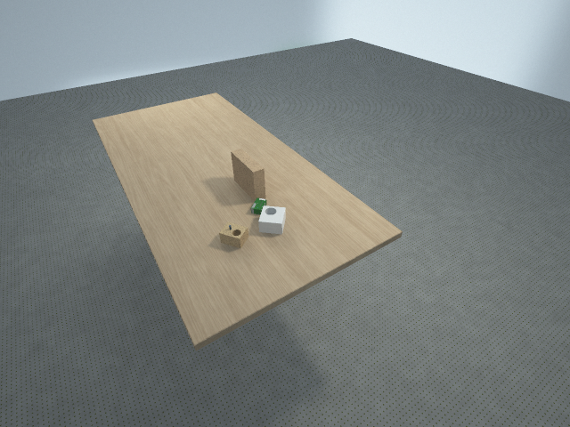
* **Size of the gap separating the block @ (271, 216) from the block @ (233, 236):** 4.1 centimetres
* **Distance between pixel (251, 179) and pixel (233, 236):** 25.3 centimetres
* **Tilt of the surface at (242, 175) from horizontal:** 90 deg
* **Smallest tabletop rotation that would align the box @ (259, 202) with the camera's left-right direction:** 74 deg
